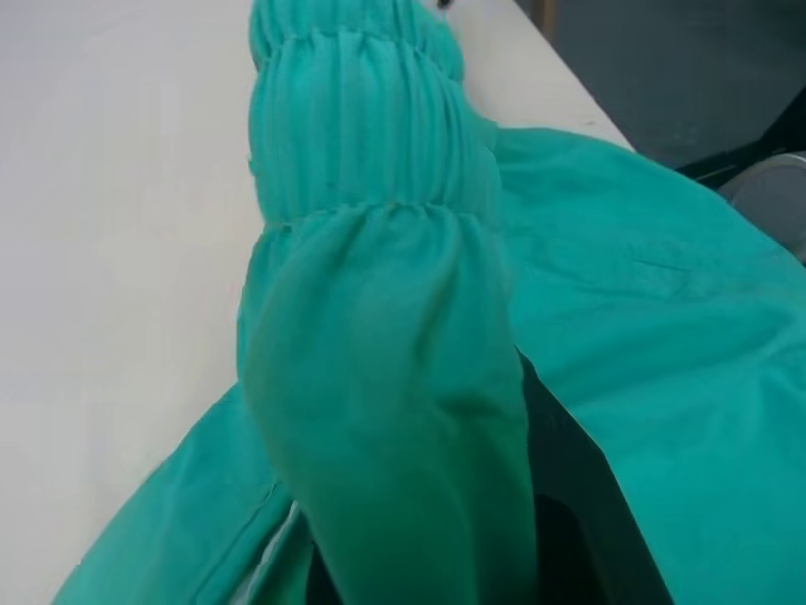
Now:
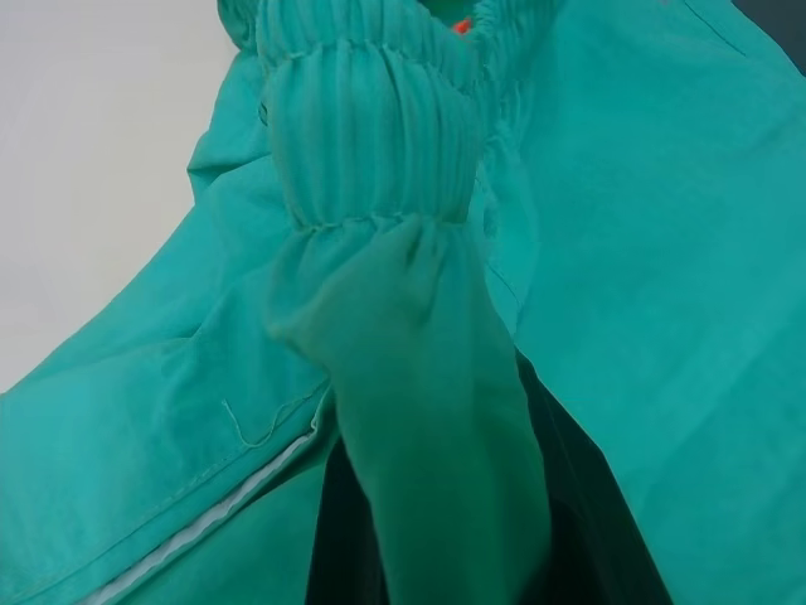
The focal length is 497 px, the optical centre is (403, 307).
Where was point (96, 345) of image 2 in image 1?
[155, 517]
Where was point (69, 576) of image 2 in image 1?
out of view
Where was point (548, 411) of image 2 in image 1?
on the gripper
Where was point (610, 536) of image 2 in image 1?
on the gripper
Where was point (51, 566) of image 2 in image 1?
out of view
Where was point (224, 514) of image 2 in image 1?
out of view
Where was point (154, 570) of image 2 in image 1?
out of view
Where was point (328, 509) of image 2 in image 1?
on the gripper
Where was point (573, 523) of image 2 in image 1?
on the gripper
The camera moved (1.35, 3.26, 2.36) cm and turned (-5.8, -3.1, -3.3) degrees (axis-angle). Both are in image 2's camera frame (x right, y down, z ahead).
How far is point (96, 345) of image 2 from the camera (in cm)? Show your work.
Match in image 1: (155, 517)
Lens distortion: small
With the camera's turn undone = (155, 517) rotated by (5.8, 3.1, 3.3) degrees = (186, 443)
Shift in y = 443 - 345 = 98 px
Pixels from centre = 443 - 307 = 136 px
Depth = (focal length × move down - pixels from centre × move ahead) / shift = (497 × 3.26 - 136 × 2.36) / 98 = (1620.22 - 320.96) / 98 = 1299.26 / 98 = 13.3 cm
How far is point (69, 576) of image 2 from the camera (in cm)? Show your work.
Match in image 1: out of view, so can't triangulate
Depth ≈ 10.0 cm
